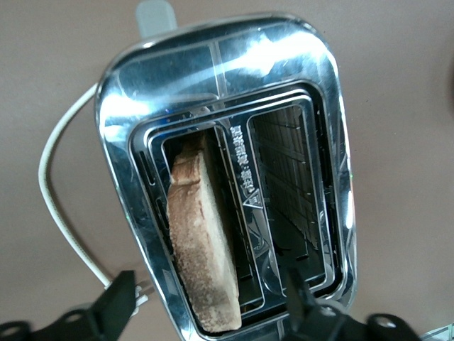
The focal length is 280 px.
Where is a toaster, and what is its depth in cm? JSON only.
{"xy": [251, 81], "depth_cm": 15.3}
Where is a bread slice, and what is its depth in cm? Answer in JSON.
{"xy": [197, 222], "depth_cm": 13.2}
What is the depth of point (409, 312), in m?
0.512
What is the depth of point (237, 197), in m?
0.175
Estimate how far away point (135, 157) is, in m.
0.156
